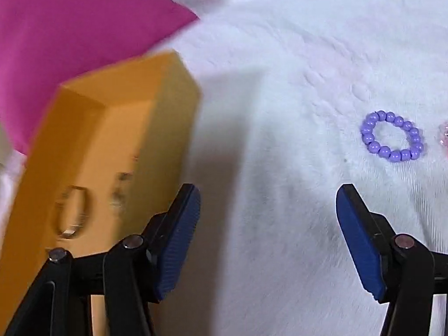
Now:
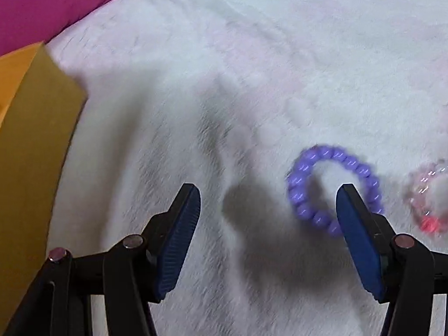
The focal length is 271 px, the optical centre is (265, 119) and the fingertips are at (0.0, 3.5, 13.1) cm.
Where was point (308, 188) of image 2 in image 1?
[374, 136]
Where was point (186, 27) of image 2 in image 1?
[272, 43]
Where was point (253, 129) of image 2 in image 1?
[334, 103]
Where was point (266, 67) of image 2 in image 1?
[336, 66]
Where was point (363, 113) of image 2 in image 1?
[404, 90]
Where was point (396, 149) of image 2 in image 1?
[428, 111]
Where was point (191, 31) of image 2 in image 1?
[276, 44]
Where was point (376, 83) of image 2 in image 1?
[410, 70]
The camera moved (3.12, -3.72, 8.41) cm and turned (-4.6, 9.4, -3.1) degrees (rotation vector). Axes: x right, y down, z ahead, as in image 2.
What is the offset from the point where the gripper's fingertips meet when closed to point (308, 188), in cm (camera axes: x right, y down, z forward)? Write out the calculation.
Same point in image 1: (374, 136)
Lens distortion: small
With the camera's turn undone = (374, 136) rotated by (4.6, -9.4, 3.1) degrees = (325, 118)
Parallax in y = 118 − 188 = -70 px
Pixels from centre = 118 − 119 = -1 px
Depth = (focal length × move down − pixels from centre × move ahead) / parallax = (271 × (-3.72) − (-1) × 8.41) / (-70) = (-1008.12 − (-8.41)) / (-70) = -999.71 / (-70) = 14.3 cm
Right of the camera ≈ 2.3 cm
Down from the camera ≈ 3.8 cm
From the fingertips = (right, down, depth) − fingertips = (2.3, 3.8, 14.3) − (0.0, 3.5, 13.1) = (2.3, 0.3, 1.2) cm
Would the fingertips close on that exact spot? maybe
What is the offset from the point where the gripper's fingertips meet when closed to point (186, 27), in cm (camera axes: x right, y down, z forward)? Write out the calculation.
Same point in image 1: (272, 43)
Lens distortion: too large to triangulate
Depth ≈ 22.5 cm
Right of the camera ≈ -7.1 cm
Down from the camera ≈ -8.2 cm
From the fingertips = (right, down, depth) − fingertips = (-7.1, -8.2, 22.5) − (0.0, 3.5, 13.1) = (-7.1, -11.7, 9.4) cm
Would the fingertips close on that exact spot? no
